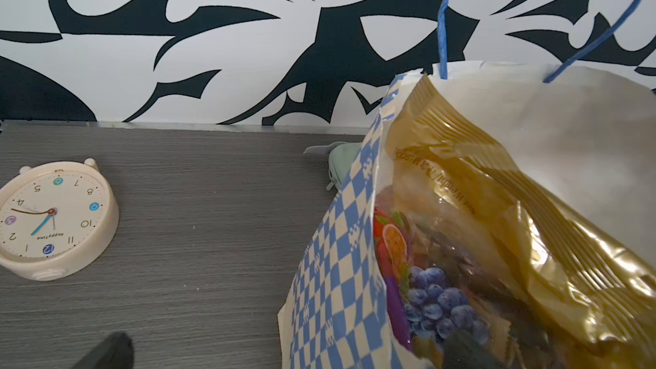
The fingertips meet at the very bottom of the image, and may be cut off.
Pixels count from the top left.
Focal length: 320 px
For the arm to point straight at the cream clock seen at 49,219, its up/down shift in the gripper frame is 4.7 inches down.
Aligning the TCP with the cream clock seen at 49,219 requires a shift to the left.
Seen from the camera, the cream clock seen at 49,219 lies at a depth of 14.0 inches.
